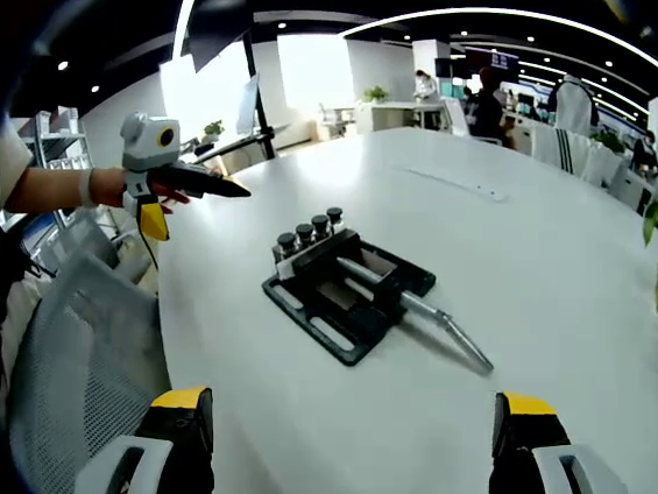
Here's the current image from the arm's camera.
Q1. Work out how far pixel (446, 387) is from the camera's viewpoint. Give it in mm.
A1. about 152 mm

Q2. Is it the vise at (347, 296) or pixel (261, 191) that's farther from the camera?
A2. pixel (261, 191)

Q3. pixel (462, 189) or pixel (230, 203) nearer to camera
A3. pixel (462, 189)

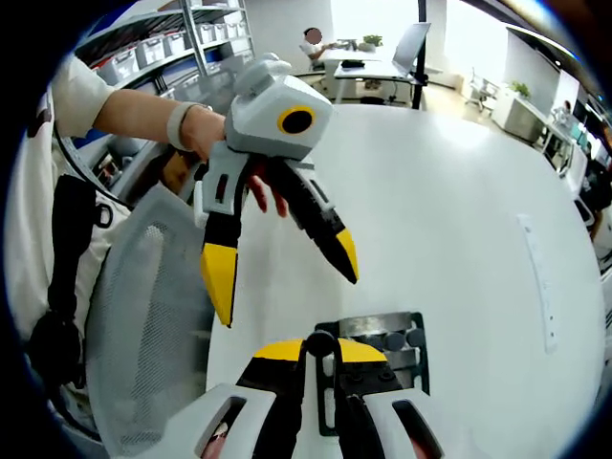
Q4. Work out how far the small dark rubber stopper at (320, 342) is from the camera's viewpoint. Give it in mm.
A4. about 110 mm

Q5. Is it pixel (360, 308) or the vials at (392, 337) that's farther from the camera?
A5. pixel (360, 308)

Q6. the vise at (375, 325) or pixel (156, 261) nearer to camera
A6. the vise at (375, 325)

